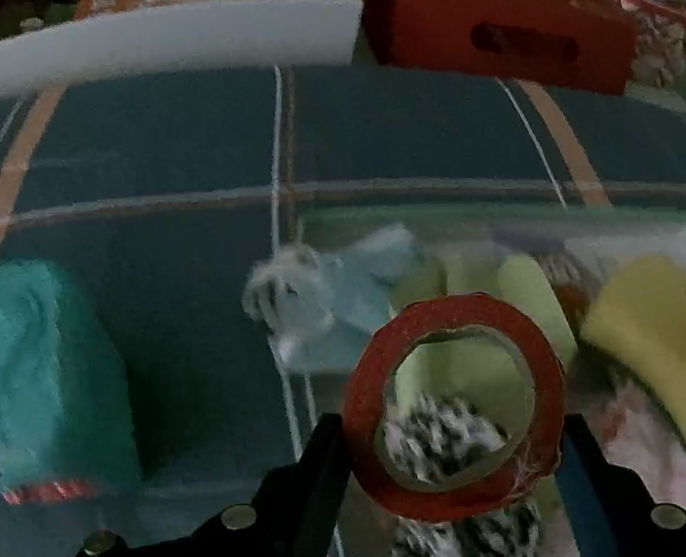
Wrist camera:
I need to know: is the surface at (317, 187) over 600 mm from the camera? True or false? False
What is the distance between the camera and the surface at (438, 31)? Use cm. Around 45.9 cm.
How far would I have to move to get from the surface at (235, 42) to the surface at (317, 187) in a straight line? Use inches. Around 7.8 in, point to point.
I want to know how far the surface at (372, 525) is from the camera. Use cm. Somewhere near 19.5 cm.
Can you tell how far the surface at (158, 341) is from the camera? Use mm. The camera is 238 mm from the surface at (158, 341).
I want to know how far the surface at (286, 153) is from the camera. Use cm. Roughly 31.9 cm.
